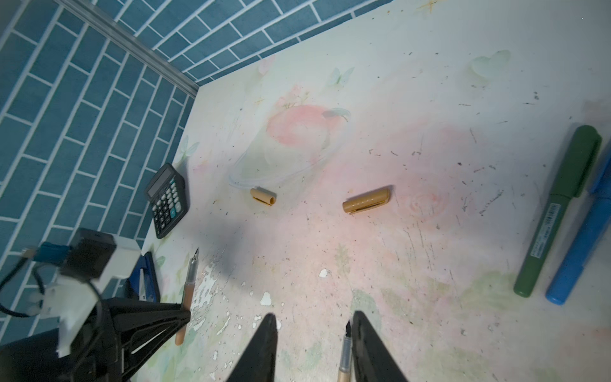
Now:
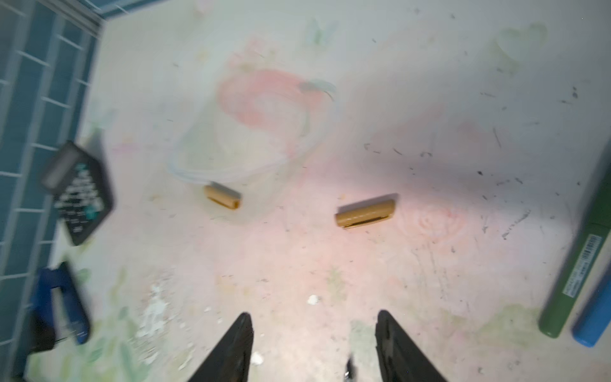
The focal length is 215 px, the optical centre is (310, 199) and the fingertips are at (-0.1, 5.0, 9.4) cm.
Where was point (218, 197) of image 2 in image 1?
[260, 196]
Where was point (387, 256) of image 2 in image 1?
[383, 235]
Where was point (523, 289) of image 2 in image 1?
[500, 257]
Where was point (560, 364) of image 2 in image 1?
[536, 324]
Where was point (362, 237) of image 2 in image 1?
[365, 221]
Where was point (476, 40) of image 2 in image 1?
[455, 67]
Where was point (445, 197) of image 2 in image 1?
[431, 185]
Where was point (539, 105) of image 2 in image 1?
[507, 108]
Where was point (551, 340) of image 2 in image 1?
[525, 300]
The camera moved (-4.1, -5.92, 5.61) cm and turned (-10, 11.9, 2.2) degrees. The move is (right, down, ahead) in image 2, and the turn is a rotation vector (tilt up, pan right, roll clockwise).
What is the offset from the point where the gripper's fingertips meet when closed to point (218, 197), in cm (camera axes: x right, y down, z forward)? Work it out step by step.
In image 1: (260, 196)
Lens distortion: small
Without the rotation = (260, 196) rotated by (10, -11.9, -2.2) degrees = (207, 159)
Shift in y = 159 − 197 = -38 px
Pixels from centre = 159 − 199 = -40 px
Depth = (focal length × move down − pixels from centre × move ahead) ÷ shift = (215 × (-5.92) − (-40) × 5.61) ÷ (-38) = (-1272.8 − (-224.4)) ÷ (-38) = -1048.4 ÷ (-38) = 27.6 cm
Right of the camera = (x − centre x) × depth ÷ focal length = (218 − 310) × 27.6 ÷ 215 = -11.8 cm
Down from the camera = (y − centre y) × depth ÷ focal length = (197 − 199) × 27.6 ÷ 215 = -0.3 cm
From the fingertips = (right, down, depth) − fingertips = (-11.8, -0.3, 27.6) − (-0.1, 5.0, 9.4) = (-11.7, -5.3, 18.2) cm
Would the fingertips close on that exact spot? no
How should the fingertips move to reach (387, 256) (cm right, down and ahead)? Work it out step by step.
In image 1: (383, 235)
Lens distortion: small
Without the rotation = (383, 235) rotated by (10, -11.9, -2.2) degrees = (336, 194)
Shift in y = 194 − 256 = -62 px
Pixels from centre = 194 − 199 = -5 px
Depth = (focal length × move down − pixels from centre × move ahead) ÷ shift = (215 × (-5.92) − (-5) × 5.61) ÷ (-62) = (-1272.8 − (-28.05)) ÷ (-62) = -1244.75 ÷ (-62) = 20.1 cm
Right of the camera ≈ 7.1 cm
Down from the camera ≈ 4.9 cm
From the fingertips = (right, down, depth) − fingertips = (7.1, 4.9, 20.1) − (-0.1, 5.0, 9.4) = (7.2, -0.1, 10.7) cm
Would the fingertips close on that exact spot? no
